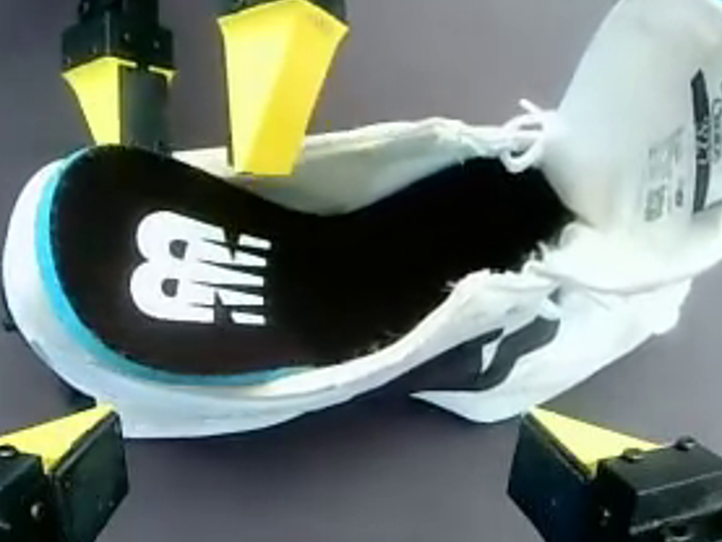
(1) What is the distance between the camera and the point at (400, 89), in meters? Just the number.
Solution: 0.279
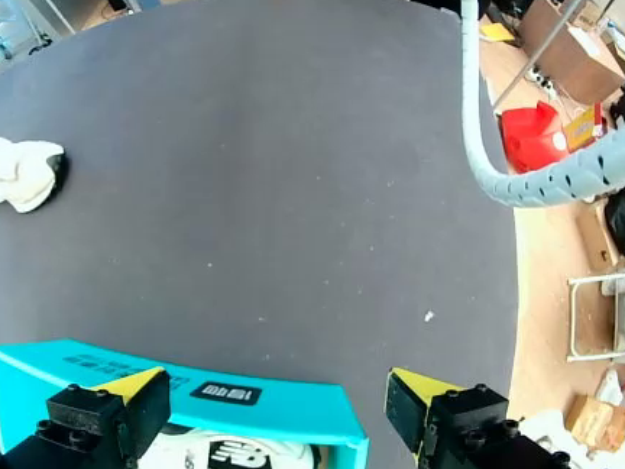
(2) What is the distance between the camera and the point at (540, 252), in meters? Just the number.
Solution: 1.120
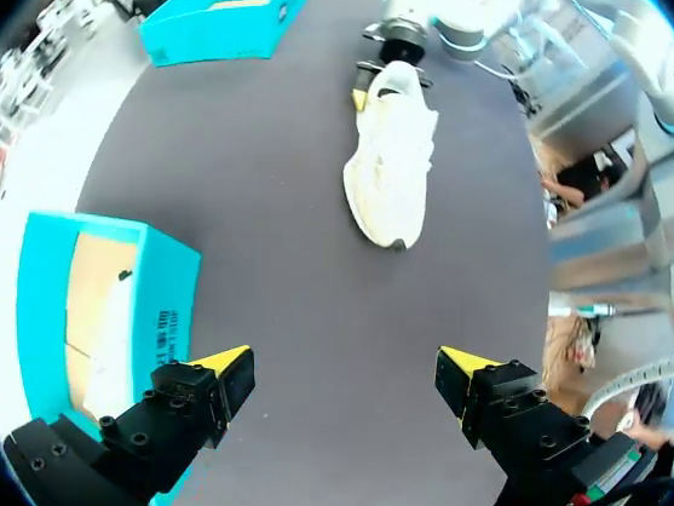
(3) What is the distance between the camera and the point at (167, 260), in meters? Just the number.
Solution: 0.230
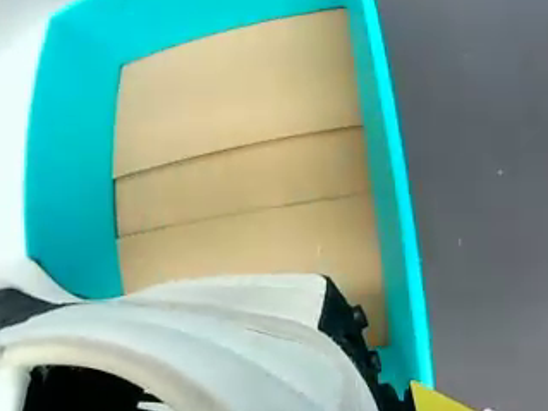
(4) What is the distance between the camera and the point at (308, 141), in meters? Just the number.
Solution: 0.344
